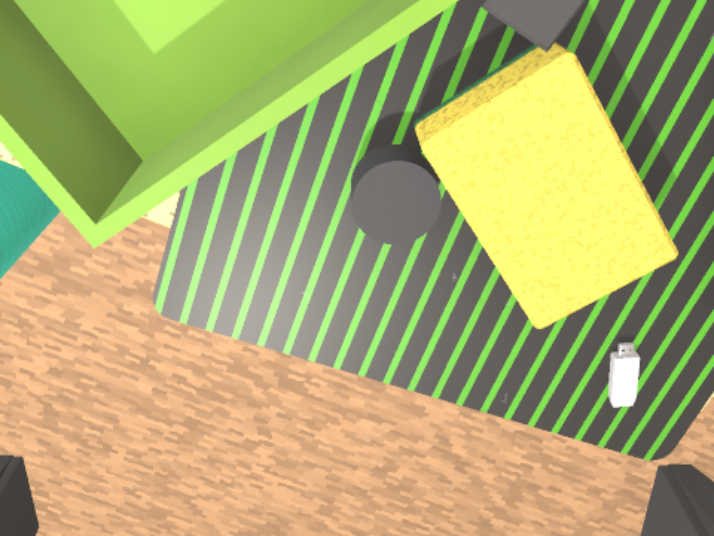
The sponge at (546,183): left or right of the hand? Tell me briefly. Right, as far as I can tell.
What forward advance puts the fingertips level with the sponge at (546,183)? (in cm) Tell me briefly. Estimated 22.2 cm.
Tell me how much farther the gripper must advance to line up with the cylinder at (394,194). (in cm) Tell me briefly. Approximately 23.6 cm.
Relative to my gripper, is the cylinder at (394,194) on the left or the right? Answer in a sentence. I'm going with right.
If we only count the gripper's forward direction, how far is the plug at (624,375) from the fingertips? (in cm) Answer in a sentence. It's 25.3 cm.
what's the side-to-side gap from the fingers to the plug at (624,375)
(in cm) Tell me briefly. Something like 15.8 cm right.
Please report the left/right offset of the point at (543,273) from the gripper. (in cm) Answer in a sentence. It's 9.7 cm right.
